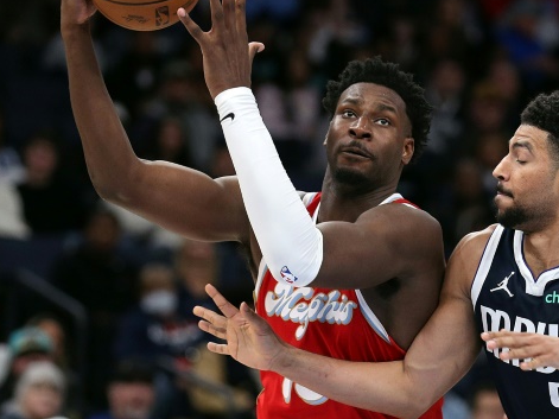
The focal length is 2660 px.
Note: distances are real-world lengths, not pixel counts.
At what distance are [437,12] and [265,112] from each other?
13.9 ft

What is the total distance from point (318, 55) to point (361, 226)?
19082 mm

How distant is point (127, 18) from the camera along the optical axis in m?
8.73

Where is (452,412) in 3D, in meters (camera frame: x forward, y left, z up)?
(19.86, -1.29, -1.52)

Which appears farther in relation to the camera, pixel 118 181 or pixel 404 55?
pixel 404 55

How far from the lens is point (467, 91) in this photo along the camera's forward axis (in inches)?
1087

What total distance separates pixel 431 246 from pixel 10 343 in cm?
1062

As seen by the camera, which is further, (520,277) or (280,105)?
(280,105)

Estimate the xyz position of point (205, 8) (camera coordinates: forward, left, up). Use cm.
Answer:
(2586, 72, 195)

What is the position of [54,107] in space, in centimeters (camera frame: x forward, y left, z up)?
(2419, 205, 93)

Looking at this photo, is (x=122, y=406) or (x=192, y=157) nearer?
(x=122, y=406)

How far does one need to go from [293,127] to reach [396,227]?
55.8ft

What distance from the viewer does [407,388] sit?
8251mm

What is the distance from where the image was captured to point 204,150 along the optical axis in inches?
943

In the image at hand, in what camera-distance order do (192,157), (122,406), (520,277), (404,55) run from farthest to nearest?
1. (404,55)
2. (192,157)
3. (122,406)
4. (520,277)

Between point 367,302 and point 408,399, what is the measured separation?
47cm

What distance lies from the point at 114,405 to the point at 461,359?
9.64 meters

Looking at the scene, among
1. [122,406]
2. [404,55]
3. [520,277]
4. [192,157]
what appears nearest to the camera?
[520,277]

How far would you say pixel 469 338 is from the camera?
340 inches

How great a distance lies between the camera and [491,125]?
2586cm

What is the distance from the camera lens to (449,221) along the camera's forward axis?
23.2 meters

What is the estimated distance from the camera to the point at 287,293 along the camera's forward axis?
8696 millimetres

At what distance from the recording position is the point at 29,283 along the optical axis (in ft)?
66.8
